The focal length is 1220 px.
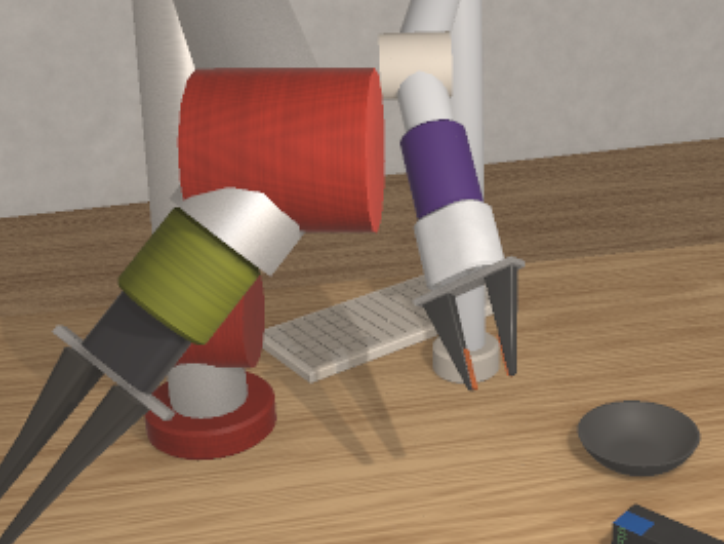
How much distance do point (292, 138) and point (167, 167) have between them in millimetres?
474

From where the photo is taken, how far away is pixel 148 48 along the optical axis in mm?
1152

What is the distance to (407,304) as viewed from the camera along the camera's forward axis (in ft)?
5.013

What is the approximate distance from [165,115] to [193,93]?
425mm

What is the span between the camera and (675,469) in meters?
1.201

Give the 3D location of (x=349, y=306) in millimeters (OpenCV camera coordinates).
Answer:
(-15, 44, 1529)

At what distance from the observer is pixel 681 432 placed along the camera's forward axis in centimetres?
122.5

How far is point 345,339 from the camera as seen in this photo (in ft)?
4.759

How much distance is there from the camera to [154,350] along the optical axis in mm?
762

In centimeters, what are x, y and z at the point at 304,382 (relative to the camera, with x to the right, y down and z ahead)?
(-6.5, 12.6, 139.7)

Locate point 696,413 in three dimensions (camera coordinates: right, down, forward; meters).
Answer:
(0.359, 0.152, 1.292)

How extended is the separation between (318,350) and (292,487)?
252mm

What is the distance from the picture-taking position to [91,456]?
2.532ft

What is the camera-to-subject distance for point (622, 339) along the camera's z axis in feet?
4.757

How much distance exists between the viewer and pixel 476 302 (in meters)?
1.349
